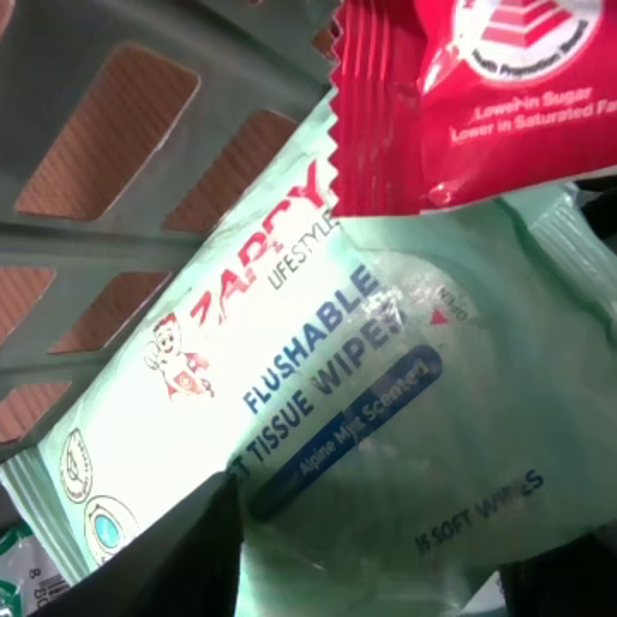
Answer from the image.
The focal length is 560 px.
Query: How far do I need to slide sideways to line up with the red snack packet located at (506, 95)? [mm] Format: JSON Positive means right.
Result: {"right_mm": 15}
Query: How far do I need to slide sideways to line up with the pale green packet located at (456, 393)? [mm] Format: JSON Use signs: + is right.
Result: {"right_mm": 12}
